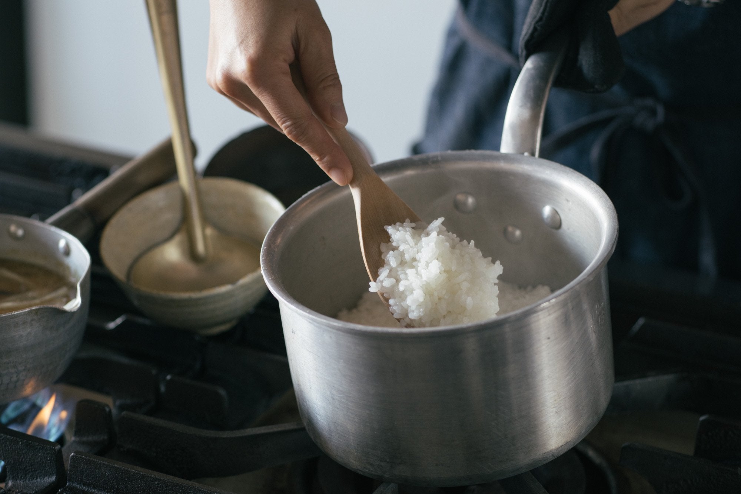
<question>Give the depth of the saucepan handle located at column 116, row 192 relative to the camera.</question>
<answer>Maybe 738 millimeters.</answer>
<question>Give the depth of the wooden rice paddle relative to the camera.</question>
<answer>Maybe 608 millimeters.</answer>
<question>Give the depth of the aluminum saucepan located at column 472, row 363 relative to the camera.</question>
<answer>Maybe 499 millimeters.</answer>
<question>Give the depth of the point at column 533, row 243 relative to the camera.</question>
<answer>Maybe 651 millimeters.</answer>
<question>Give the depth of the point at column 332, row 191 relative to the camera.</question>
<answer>Maybe 619 millimeters.</answer>
